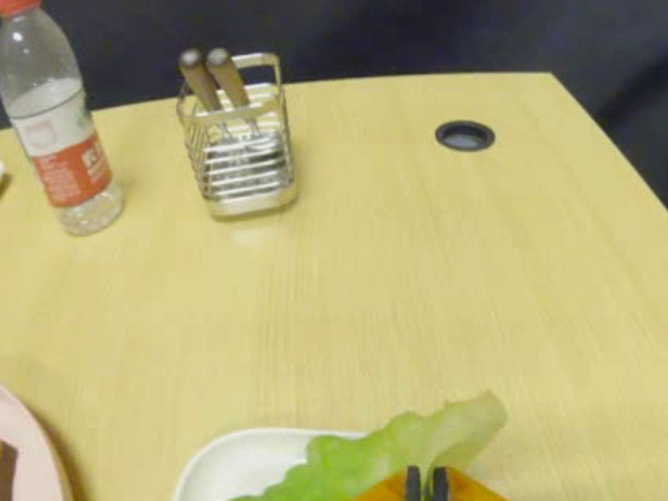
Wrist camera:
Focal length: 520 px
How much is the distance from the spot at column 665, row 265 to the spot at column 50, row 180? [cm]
49.2 cm
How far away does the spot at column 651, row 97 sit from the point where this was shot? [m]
0.729 m
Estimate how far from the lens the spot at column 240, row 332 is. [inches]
12.9 in
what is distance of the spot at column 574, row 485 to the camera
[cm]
22.2 cm
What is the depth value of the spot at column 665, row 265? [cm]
34.1 cm
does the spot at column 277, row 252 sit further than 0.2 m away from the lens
Yes
